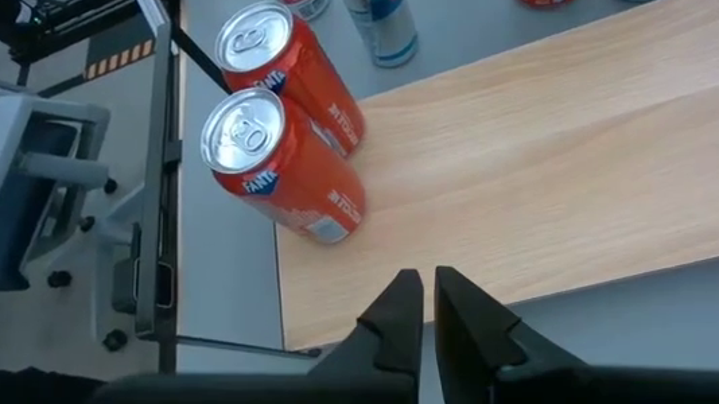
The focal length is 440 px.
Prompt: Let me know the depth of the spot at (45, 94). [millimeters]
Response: ~2129 millimeters

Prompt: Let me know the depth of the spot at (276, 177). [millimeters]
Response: ~241 millimeters

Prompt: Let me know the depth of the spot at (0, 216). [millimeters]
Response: ~1011 millimeters

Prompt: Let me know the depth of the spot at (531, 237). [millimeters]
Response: ~290 millimeters

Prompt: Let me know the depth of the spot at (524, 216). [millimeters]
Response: ~297 millimeters

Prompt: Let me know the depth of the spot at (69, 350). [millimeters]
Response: ~1503 millimeters

